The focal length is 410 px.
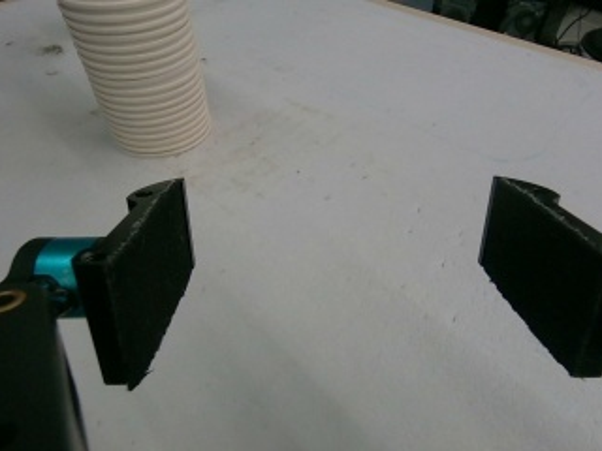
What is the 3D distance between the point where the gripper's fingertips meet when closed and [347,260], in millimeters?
110

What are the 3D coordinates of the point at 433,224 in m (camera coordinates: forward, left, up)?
(0.239, -0.078, 0.001)

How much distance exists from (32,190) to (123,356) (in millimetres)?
236

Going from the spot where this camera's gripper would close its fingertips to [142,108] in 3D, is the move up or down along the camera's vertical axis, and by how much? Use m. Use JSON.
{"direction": "up", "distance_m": 0.081}

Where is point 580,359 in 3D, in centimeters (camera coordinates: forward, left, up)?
(7.7, -5.3, -2.6)

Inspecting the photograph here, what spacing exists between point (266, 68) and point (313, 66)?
0.04 meters

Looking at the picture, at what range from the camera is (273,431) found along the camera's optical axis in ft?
0.53

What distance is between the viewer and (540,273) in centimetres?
8.8

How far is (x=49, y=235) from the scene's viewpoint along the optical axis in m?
0.23

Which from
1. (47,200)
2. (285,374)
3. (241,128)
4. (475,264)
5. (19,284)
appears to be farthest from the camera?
(241,128)

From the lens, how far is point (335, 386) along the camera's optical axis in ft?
0.57

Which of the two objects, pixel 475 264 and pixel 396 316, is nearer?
pixel 396 316

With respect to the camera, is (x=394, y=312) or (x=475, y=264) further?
(x=475, y=264)

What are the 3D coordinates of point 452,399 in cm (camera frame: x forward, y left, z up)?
(16.9, -6.3, -7.2)

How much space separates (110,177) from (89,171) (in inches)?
0.67

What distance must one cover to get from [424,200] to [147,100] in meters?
0.18

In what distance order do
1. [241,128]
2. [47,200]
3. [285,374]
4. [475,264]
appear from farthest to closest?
[241,128] → [47,200] → [475,264] → [285,374]

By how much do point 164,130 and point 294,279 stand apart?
0.459 ft

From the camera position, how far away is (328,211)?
24.7 centimetres

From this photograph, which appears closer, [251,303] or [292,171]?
[251,303]

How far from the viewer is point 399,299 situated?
0.20 metres

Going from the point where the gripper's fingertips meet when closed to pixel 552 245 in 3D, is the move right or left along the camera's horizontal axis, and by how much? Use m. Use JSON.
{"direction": "right", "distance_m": 0.042}

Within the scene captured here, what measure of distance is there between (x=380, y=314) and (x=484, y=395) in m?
0.06

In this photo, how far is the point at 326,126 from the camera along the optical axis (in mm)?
310

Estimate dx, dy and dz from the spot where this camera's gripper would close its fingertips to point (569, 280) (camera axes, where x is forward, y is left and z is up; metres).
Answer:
(-0.033, -0.043, -0.005)

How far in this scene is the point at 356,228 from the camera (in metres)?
0.24

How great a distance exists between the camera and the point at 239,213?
0.808 ft
